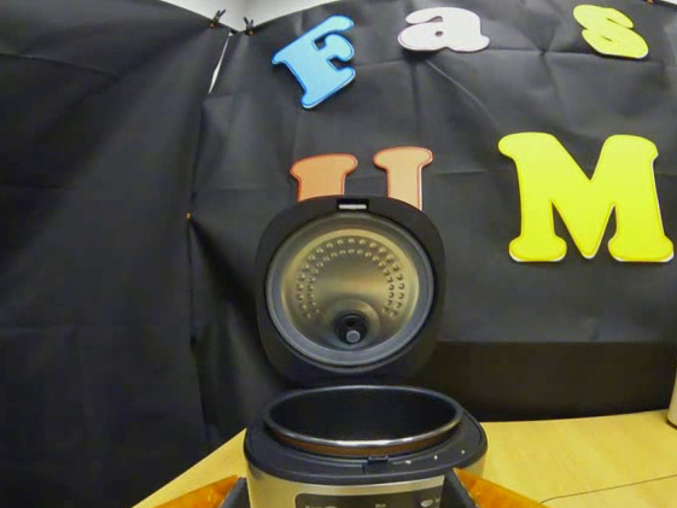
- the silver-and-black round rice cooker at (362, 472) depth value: 22.3 cm
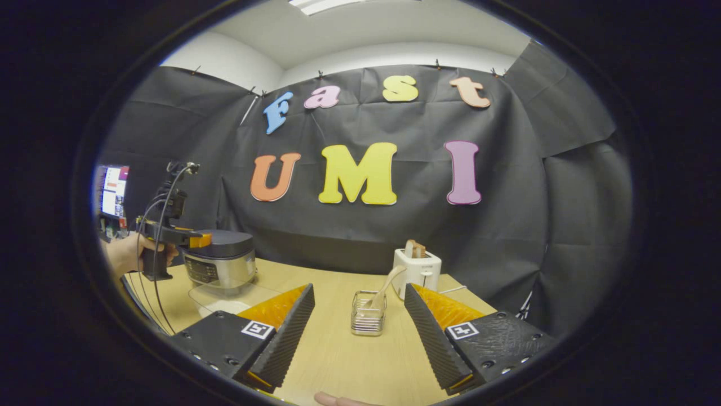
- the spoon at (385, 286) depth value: 40.3 cm
